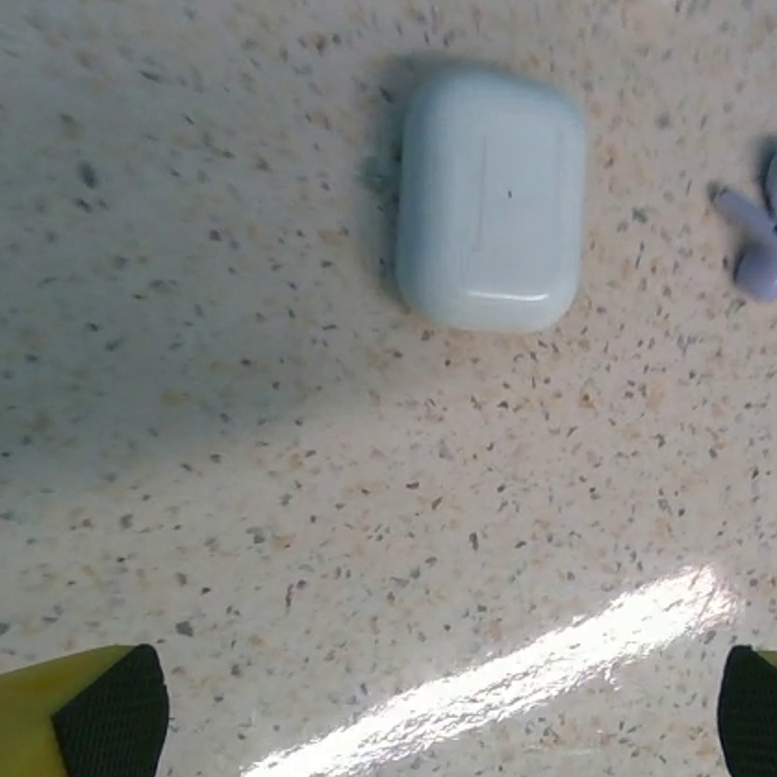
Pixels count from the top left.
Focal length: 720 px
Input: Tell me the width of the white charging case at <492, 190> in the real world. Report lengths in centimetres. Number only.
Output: 4.3
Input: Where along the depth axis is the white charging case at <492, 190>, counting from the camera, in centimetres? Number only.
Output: 16.5
